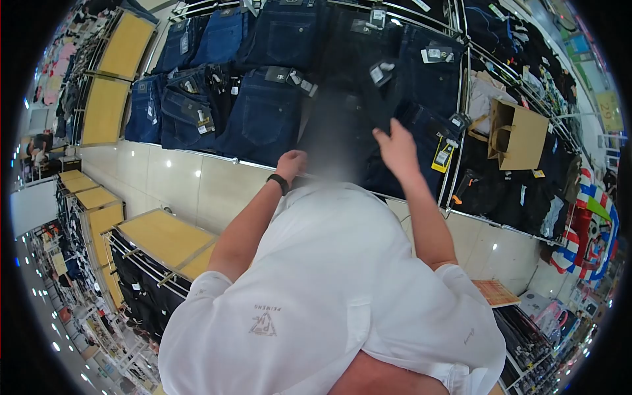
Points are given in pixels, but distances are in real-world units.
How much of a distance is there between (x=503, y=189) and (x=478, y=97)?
42.6 cm

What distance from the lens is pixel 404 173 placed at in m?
0.38

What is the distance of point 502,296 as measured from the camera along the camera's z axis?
3.519ft

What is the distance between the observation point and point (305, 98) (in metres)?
0.70

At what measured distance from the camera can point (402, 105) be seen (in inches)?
24.20

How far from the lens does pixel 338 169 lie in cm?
80.0

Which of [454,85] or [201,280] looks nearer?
[201,280]

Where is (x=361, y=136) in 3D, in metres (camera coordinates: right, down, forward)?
(0.140, -0.207, 0.726)

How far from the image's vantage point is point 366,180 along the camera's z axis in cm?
80.2

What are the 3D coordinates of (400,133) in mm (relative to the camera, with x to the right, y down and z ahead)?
(158, -121, 384)

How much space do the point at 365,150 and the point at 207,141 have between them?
60.8cm

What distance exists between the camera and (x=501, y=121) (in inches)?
21.26

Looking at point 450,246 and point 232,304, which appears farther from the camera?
point 450,246

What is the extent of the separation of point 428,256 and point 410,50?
0.65 meters

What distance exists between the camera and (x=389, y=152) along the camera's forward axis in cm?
38.8

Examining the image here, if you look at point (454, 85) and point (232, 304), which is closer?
point (232, 304)

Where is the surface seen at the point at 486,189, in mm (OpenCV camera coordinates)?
(688, -11, 651)

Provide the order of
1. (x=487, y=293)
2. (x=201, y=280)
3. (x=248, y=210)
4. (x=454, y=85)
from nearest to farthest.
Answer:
(x=201, y=280), (x=248, y=210), (x=454, y=85), (x=487, y=293)

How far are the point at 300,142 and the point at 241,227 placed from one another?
1.505ft

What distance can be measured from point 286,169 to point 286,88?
11.82 inches

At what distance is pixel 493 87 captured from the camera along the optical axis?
0.52 m

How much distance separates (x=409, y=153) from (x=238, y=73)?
777 millimetres

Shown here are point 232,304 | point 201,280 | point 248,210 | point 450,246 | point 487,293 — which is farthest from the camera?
point 487,293
